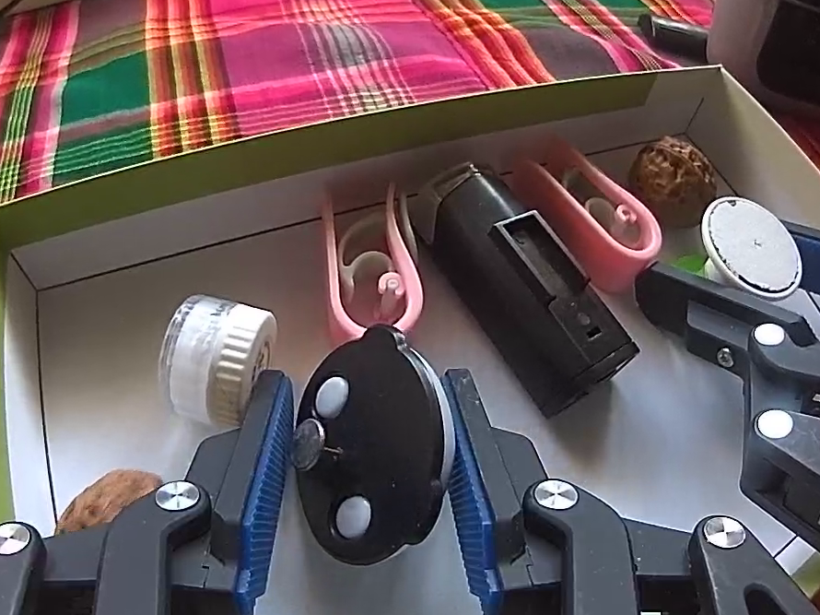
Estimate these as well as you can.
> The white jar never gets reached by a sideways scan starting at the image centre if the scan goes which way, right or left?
right
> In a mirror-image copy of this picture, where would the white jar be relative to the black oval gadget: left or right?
right
